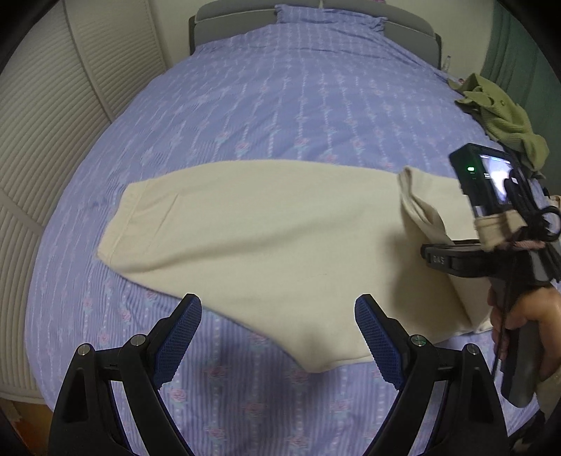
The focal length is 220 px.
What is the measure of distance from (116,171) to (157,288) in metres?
0.32

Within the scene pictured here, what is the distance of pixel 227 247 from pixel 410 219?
24.6 cm

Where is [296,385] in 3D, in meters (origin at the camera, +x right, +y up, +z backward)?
(0.021, -0.161, -0.196)

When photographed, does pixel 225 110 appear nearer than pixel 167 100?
Yes

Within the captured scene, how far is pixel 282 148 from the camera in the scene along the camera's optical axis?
0.34m

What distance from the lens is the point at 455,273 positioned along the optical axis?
11.9 cm

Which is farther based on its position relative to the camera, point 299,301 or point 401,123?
point 401,123

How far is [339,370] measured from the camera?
0.656 feet

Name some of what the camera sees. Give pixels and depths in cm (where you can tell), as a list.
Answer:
- bed (280, 105): 40.7 cm
- pants (263, 224): 26.8 cm
- crumpled green cloth (505, 116)

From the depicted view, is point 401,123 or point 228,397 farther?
point 401,123

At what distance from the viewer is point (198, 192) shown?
299mm

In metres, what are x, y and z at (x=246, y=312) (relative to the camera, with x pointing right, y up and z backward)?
(-0.032, -0.078, -0.217)

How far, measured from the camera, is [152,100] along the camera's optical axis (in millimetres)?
539

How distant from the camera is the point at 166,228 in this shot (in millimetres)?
274

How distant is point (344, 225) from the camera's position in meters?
0.26

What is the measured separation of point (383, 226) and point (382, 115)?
1.002 ft

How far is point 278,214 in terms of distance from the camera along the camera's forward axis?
272 millimetres

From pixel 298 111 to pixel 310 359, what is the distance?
0.43 metres
